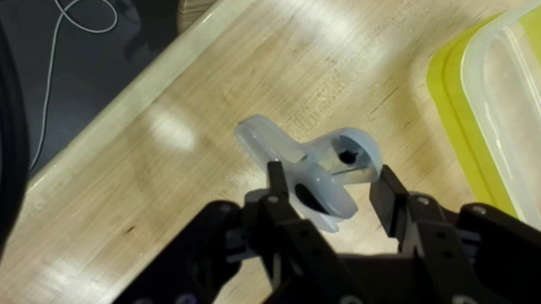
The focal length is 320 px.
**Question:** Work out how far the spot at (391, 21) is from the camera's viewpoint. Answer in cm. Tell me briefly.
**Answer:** The camera is 26.0 centimetres from the spot at (391, 21).

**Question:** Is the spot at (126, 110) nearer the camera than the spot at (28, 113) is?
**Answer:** Yes

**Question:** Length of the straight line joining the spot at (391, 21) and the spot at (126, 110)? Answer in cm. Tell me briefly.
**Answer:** roughly 22.2 centimetres

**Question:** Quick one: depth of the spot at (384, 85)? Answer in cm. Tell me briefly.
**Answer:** The camera is 26.7 centimetres from the spot at (384, 85).

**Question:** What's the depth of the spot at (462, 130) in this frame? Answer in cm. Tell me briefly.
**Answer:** 24.7 centimetres.

